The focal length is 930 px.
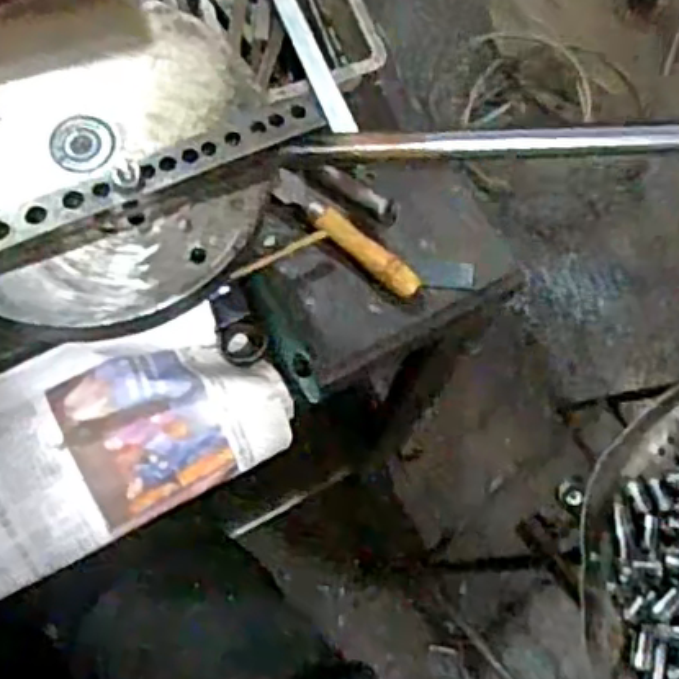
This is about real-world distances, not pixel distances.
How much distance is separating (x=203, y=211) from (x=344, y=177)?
165 millimetres

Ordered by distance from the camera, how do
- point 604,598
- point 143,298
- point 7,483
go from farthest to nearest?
point 604,598, point 7,483, point 143,298

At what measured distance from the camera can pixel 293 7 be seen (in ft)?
2.017

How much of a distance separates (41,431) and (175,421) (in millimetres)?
75

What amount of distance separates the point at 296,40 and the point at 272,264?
0.149m

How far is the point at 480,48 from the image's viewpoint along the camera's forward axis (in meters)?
1.456

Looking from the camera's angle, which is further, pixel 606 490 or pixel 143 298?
pixel 606 490

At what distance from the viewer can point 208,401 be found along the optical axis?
0.528 meters

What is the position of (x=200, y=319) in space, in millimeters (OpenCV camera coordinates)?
(-86, -12, 561)

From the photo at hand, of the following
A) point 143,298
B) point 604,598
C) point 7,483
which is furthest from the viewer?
point 604,598

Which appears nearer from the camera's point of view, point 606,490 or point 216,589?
point 216,589

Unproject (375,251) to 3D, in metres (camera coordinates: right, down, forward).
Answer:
(0.021, -0.056, 0.581)

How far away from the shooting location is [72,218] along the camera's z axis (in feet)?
1.409

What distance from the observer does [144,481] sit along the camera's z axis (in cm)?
52.8

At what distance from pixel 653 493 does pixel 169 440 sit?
1.029 ft

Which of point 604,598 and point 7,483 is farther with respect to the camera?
point 604,598

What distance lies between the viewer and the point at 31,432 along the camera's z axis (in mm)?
510

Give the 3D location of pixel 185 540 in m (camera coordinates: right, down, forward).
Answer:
(-0.093, 0.119, 0.559)

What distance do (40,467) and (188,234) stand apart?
166mm

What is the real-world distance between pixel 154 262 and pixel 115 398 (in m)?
0.105

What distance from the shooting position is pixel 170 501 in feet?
1.783

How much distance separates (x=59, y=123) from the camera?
0.456m

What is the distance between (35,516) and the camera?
1.675 ft
